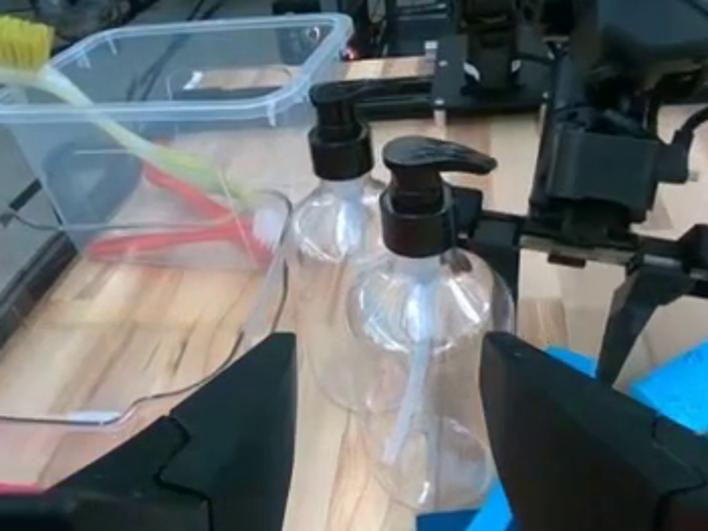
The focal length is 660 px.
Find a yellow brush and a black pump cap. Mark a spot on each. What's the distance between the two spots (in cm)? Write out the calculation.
Yellow brush: at (3, 43), depth ≈ 47.7 cm
Black pump cap: at (420, 235), depth ≈ 25.6 cm
Offset in the image plane ≈ 31.3 cm
Depth offset = 47.7 - 25.6 = 22.1 cm
Distance = sqrt(offset in the image plane^2 + depth offset^2) = sqrt(31.3^2 + 22.1^2) = 38.3 cm
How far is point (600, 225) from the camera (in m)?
0.310
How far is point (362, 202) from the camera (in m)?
0.326
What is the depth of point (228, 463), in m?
0.064
